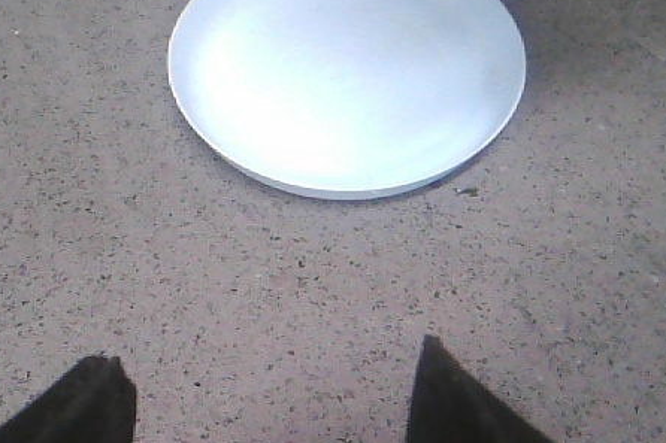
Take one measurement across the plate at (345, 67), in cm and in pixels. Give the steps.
Actual size ≈ 18.0 cm
Edge pixels: (169, 69), (524, 69)
Size in the image = 524 - 169 = 355 px
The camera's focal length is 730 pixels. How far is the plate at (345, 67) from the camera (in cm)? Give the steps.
Depth = focal length * actual size / size in the image = 730 * 18.0 / 355 = 37.0 cm
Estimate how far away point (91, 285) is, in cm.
33.2
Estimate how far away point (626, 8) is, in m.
0.420
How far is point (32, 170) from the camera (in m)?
0.369
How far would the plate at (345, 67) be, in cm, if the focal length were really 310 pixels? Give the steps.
Depth = focal length * actual size / size in the image = 310 * 18.0 / 355 = 15.7 cm
